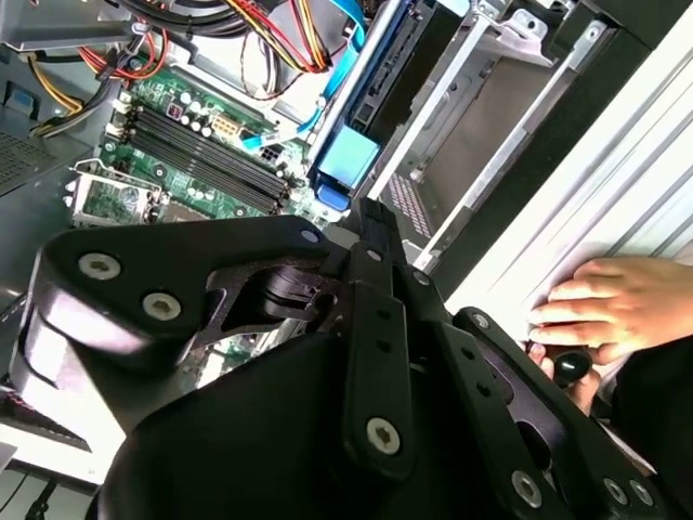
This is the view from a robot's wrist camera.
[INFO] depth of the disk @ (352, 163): 218 mm
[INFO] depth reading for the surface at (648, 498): 84 mm
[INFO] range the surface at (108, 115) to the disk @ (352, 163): 249 mm
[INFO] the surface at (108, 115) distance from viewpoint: 351 mm
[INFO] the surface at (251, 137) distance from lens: 308 mm
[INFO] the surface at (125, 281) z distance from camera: 71 mm
